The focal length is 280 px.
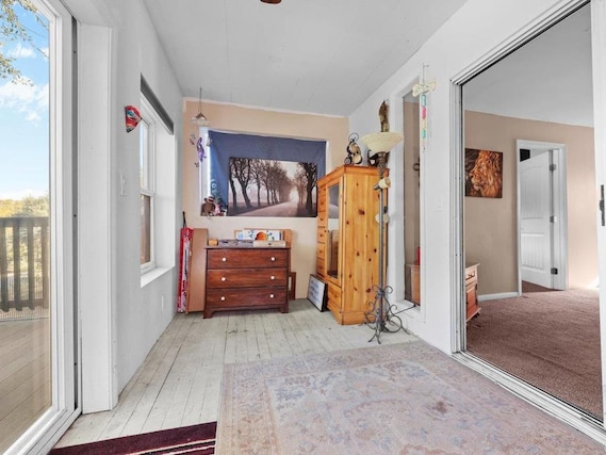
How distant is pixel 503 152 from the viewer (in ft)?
12.2

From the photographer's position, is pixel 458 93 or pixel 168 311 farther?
pixel 168 311

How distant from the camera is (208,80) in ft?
9.85

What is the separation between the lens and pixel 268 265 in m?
3.14

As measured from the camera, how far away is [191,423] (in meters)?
1.41

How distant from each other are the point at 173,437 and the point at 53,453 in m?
0.46

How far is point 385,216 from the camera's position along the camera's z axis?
8.95 feet

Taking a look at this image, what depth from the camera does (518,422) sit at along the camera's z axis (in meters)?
1.33

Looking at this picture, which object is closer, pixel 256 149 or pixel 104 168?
pixel 104 168

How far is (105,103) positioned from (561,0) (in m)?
2.34

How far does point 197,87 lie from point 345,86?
1638 mm

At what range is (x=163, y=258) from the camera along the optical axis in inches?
114

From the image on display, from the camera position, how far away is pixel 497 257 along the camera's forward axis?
143 inches

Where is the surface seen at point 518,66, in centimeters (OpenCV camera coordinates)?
(205, -153, 258)

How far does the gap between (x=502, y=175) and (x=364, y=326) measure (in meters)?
2.82

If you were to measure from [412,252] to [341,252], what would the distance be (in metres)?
0.87

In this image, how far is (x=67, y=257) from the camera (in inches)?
55.8

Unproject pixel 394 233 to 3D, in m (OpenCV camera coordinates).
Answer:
(0.97, 0.07, 2.91)

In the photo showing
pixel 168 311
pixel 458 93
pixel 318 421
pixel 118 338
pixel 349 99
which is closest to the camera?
pixel 318 421

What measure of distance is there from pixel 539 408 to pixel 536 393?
0.14 metres

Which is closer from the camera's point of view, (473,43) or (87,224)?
(87,224)

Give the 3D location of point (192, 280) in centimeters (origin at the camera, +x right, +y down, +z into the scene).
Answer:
(-123, 60, 321)

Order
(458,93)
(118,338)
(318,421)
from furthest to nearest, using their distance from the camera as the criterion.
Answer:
(458,93)
(118,338)
(318,421)
